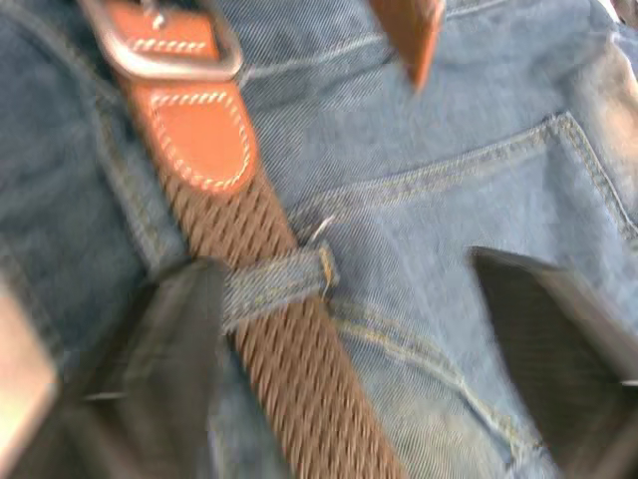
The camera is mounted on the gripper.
**Question:** What's the camera depth reading for point column 552, row 303 in m? Tell me briefly.
**Answer:** Around 0.068 meters.

**Question:** What's the depth of point column 216, row 453 in this frame in m? Answer in a sentence.
**Answer:** Point column 216, row 453 sits about 0.107 meters away.

**Question:** Point column 105, row 176 vs point column 453, row 200, which is nearer the lens? Answer in a sentence.
**Answer:** Point column 105, row 176 is nearer the lens.

